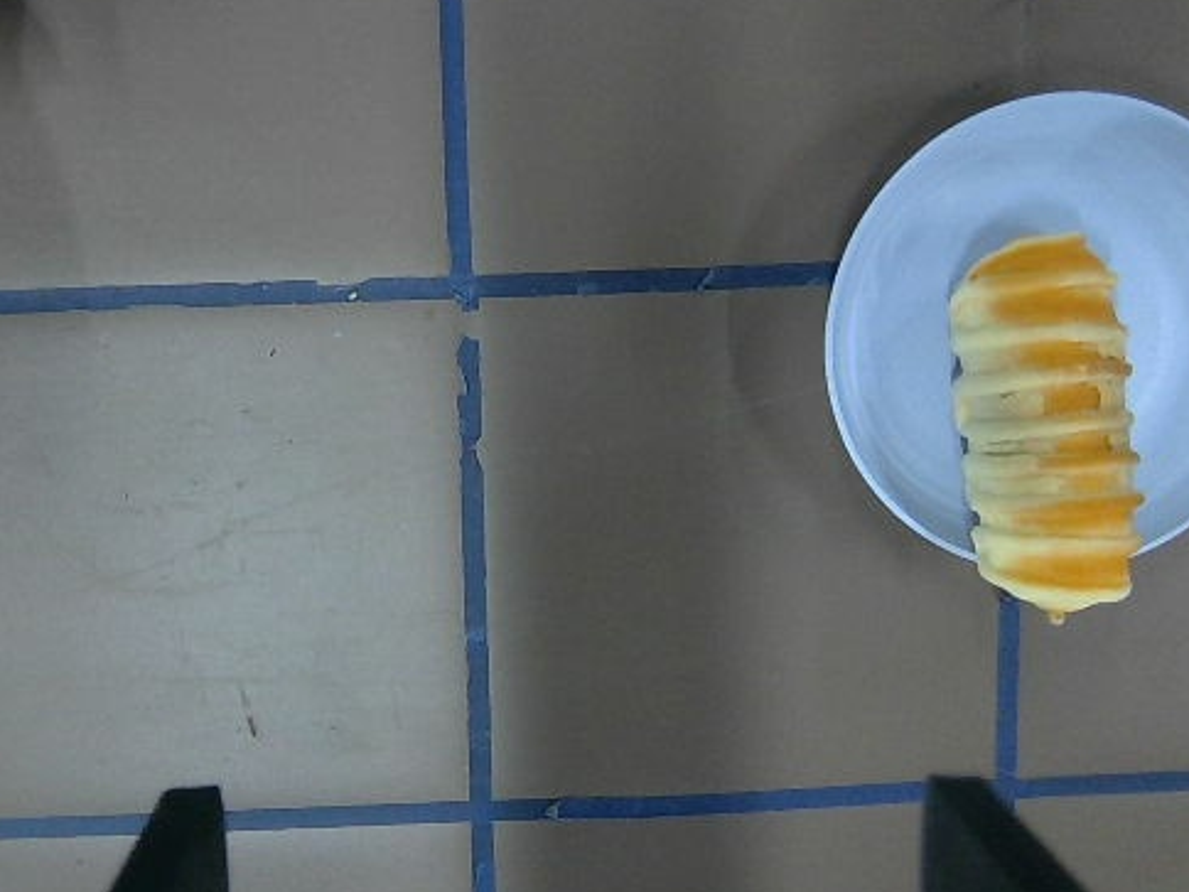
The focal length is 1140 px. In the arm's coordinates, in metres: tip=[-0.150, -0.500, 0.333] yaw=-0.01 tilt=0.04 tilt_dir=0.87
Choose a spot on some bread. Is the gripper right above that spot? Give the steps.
Bread: pixel (1055, 500)
Going straight down, the gripper lands at: (492, 465)
Offset right in the picture ≈ 0.218 m
Offset up in the picture ≈ -0.010 m
Picture right, in the arm's axes = (cos(yaw), sin(yaw)) = (cos(-0.01), sin(-0.01)) = (1.000, -0.010)
Picture up, in the arm's axes = (-sin(yaw), cos(yaw)) = (0.010, 1.000)
Move = offset right · picture right + offset up · picture up = 0.218 · (1.000, -0.010) + (-0.010) · (0.010, 1.000) = (0.218, -0.012) m
Target = tip + move = (-0.150, -0.500) + (0.218, -0.012) = (0.068, -0.512) m
Length of the move = √(0.218² + (-0.012)²) = 0.218 m
Lined up (within 0.02 m)? 0.218 ≥ 0.02, so no
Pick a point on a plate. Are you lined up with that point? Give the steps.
Plate: pixel (1111, 168)
Going straight down, the gripper lands at: (492, 465)
Offset right in the picture ≈ 0.264 m
Offset up in the picture ≈ 0.124 m
Picture right, in the arm's axes = (cos(yaw), sin(yaw)) = (cos(-0.01), sin(-0.01)) = (1.000, -0.010)
Picture up, in the arm's axes = (-sin(yaw), cos(yaw)) = (0.010, 1.000)
Move = offset right · picture right + offset up · picture up = 0.264 · (1.000, -0.010) + 0.124 · (0.010, 1.000) = (0.265, 0.121) m
Target = tip + move = (-0.150, -0.500) + (0.265, 0.121) = (0.115, -0.379) m
Length of the move = √(0.265² + 0.121²) = 0.291 m
Lined up (within 0.02 m)? 0.291 ≥ 0.02, so no
